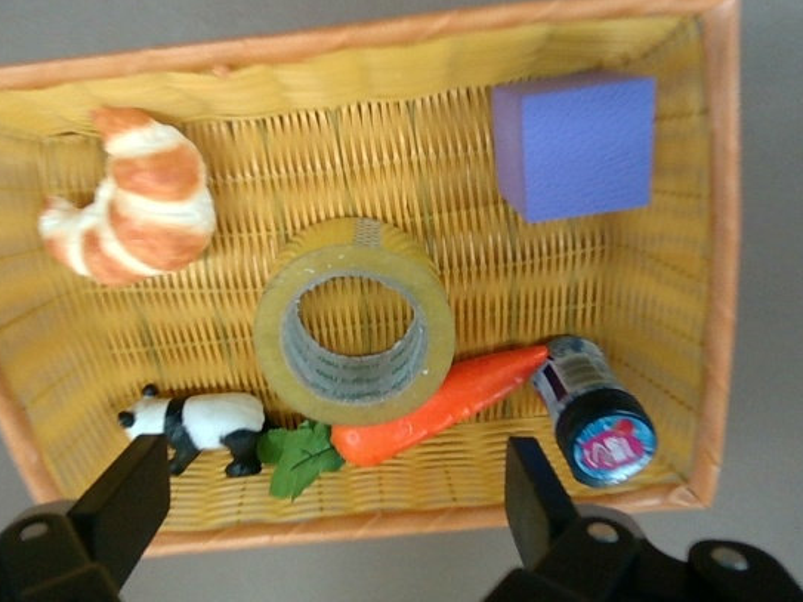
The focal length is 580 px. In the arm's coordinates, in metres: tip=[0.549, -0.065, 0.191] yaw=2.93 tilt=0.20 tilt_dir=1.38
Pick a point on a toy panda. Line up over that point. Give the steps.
Toy panda: pixel (198, 419)
Spot straight below the gripper: (354, 262)
Gap right in the picture ~ -0.097 m
Gap up in the picture ~ -0.088 m
Picture right, in the arm's axes = (cos(yaw), sin(yaw)) = (cos(2.93), sin(2.93)) = (-0.978, 0.210)
Picture up, in the arm's axes = (-sin(yaw), cos(yaw)) = (-0.210, -0.978)
Move = gap right * picture right + gap up * picture up = -0.097 * (-0.978, 0.210) + (-0.088) * (-0.210, -0.978) = (0.113, 0.066) m
Target = tip + move = (0.549, -0.065) + (0.113, 0.066) = (0.662, 0.001) m
Length of the move = sqrt(0.113**2 + 0.066**2) = 0.131 m
Already lined up (within 0.02 m)? 0.131 >= 0.02, so no
